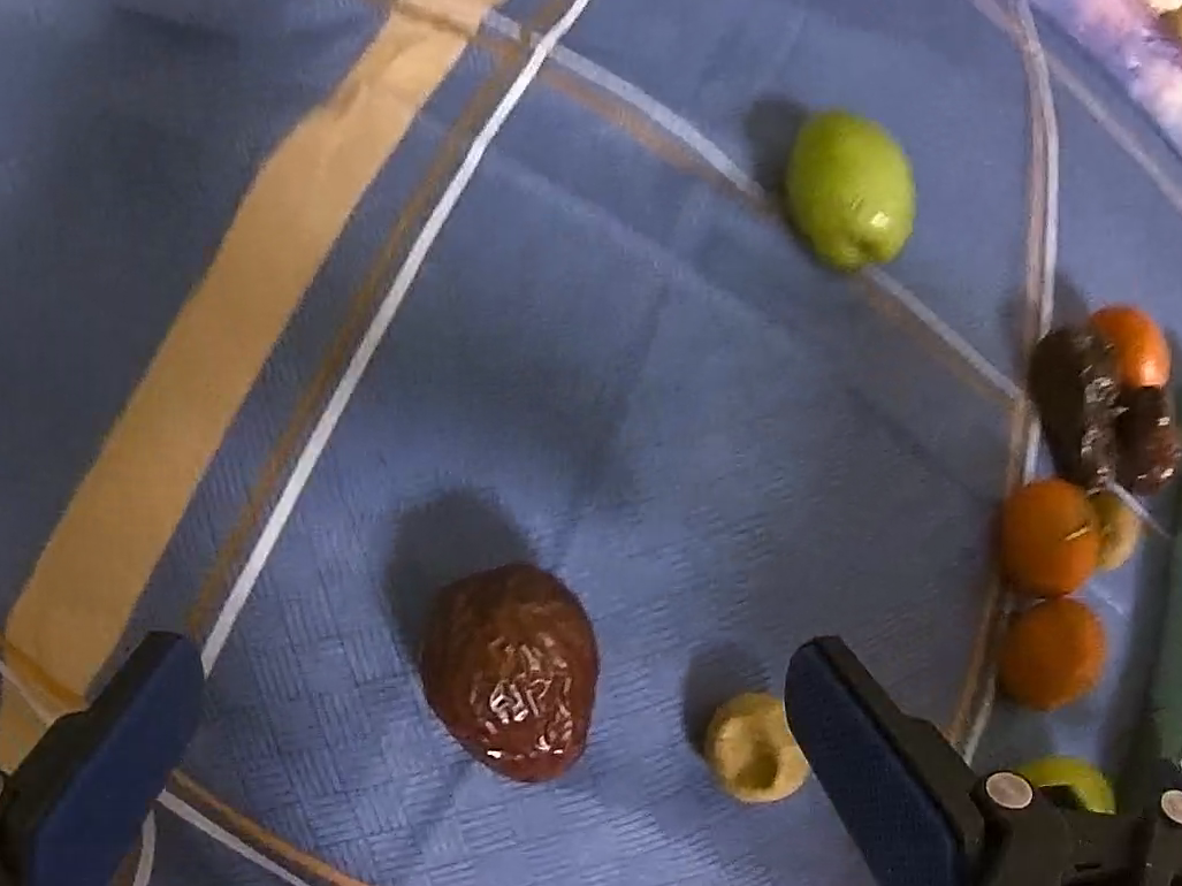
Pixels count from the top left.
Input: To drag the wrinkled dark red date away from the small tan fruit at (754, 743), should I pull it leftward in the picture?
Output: yes
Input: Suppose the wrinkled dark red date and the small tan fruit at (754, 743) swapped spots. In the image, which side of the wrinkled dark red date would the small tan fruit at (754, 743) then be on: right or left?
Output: left
